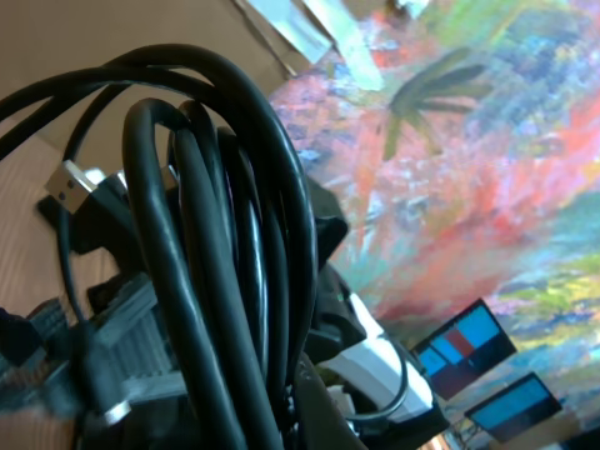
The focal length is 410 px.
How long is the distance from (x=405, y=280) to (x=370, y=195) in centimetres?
44.4

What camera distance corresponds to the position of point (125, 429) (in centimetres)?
39.4

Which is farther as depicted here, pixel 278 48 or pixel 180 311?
pixel 278 48

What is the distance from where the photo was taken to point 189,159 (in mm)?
74

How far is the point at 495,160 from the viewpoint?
1.12 metres

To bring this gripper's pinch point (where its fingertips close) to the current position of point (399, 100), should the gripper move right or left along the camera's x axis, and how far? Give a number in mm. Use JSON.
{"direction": "right", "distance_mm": 225}

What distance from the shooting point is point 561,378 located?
249.1 cm

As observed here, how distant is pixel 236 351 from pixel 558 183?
1433 millimetres

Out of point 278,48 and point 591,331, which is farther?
point 591,331

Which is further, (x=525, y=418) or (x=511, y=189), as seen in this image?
(x=525, y=418)

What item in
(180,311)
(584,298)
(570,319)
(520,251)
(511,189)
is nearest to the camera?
(180,311)

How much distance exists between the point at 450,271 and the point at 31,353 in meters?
1.39

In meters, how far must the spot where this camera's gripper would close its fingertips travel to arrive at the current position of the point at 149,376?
0.10

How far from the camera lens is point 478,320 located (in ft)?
4.72

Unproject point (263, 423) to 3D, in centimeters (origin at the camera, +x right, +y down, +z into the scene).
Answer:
(-0.6, 3.2, 6.5)

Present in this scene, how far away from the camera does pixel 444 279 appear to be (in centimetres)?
145.7

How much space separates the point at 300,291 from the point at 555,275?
72.62 inches

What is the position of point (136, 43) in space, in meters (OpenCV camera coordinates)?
(-0.279, -0.311, 0.671)

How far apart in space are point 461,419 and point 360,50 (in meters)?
2.04

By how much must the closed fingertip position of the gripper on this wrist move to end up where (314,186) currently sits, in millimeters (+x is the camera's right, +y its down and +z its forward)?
(18, -61, 201)

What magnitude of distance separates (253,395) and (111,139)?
31.80 inches

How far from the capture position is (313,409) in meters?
0.07

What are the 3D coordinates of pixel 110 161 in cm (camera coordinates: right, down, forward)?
(-38.4, -12.8, 79.4)

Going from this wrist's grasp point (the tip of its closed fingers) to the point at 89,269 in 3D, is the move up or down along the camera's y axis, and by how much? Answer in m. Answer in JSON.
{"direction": "down", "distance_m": 0.040}

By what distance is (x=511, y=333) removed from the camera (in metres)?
1.90

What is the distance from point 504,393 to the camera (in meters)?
1.91

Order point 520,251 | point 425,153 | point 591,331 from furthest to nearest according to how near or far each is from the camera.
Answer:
1. point 591,331
2. point 520,251
3. point 425,153
